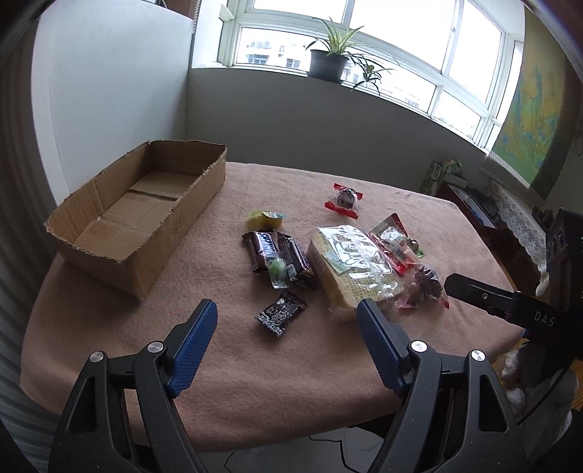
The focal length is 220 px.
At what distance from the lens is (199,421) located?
4.70 inches

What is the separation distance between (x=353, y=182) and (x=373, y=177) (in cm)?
57.5

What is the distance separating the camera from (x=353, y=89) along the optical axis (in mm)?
672

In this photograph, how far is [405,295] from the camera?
247 millimetres

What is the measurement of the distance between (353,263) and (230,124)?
2.459 feet

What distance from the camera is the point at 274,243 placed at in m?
0.256

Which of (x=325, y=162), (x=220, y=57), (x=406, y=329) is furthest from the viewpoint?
(x=220, y=57)

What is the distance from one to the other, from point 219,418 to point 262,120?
0.853 m

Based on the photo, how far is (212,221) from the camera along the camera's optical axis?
28.8 cm

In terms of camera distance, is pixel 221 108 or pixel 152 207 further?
pixel 221 108

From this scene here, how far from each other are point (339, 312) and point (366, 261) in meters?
0.065

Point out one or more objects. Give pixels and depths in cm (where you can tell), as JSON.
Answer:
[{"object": "yellow sweet", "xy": [263, 218], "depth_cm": 28.6}, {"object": "plant", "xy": [337, 43]}, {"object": "empty cardboard box", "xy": [145, 207], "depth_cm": 27.8}, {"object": "small dark candy packet", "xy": [280, 312], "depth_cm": 19.9}]

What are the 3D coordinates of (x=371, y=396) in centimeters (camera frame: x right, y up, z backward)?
(7.5, -13.9, -15.6)

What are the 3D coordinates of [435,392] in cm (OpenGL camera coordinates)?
(4.6, -4.7, -4.6)

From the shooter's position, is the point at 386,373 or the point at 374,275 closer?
the point at 386,373

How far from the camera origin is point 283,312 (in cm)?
19.9

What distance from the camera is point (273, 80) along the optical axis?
25.26 inches

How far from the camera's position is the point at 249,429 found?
4.93 inches
